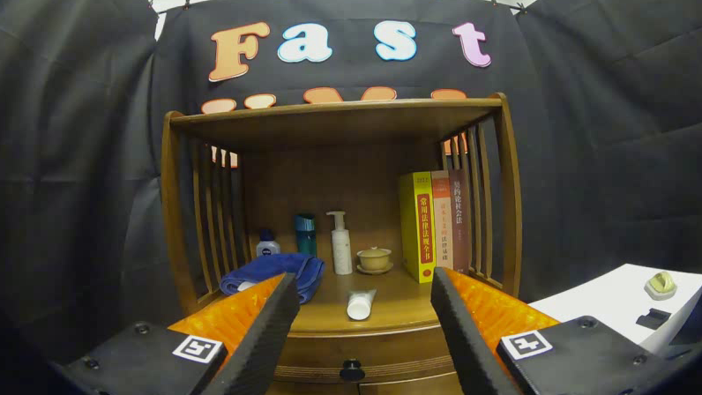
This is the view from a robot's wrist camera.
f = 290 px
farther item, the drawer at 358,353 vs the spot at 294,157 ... spot at 294,157
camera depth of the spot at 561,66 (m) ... 1.110
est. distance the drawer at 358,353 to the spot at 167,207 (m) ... 0.440
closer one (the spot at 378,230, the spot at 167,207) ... spot at 167,207
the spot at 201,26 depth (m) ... 1.109
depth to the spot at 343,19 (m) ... 1.201
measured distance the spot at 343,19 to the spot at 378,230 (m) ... 1.206
